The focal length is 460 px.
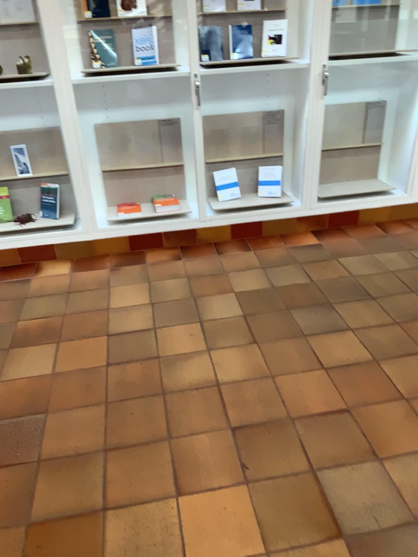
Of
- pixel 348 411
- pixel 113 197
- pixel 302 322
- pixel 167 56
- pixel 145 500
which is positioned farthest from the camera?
pixel 113 197

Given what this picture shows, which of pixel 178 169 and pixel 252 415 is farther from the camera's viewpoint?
pixel 178 169

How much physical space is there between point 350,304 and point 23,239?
2.20 meters

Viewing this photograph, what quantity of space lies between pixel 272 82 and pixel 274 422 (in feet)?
8.24

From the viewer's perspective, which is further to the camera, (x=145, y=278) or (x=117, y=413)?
(x=145, y=278)

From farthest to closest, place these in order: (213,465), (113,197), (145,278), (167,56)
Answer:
(113,197) → (167,56) → (145,278) → (213,465)

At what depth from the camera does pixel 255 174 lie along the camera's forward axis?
360 cm

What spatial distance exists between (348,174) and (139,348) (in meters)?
2.34

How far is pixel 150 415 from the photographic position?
1.90 m

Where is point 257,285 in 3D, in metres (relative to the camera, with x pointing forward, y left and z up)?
(2.78, -0.29, -0.08)

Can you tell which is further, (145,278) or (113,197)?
(113,197)

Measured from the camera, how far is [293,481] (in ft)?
5.29

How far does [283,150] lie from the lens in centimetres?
353

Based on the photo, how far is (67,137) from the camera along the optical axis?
2920 millimetres

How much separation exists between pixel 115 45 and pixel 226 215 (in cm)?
135

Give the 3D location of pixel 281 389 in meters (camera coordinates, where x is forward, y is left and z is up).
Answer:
(2.00, -0.31, -0.51)

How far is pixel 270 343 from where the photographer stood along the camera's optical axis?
2283mm

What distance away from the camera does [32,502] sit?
5.17 ft

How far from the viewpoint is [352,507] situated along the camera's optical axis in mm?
1515

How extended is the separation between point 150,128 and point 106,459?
238 cm

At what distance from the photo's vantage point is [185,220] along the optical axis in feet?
11.1

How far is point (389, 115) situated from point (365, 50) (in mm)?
547

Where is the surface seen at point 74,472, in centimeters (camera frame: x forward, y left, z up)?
(168, 49, -72)
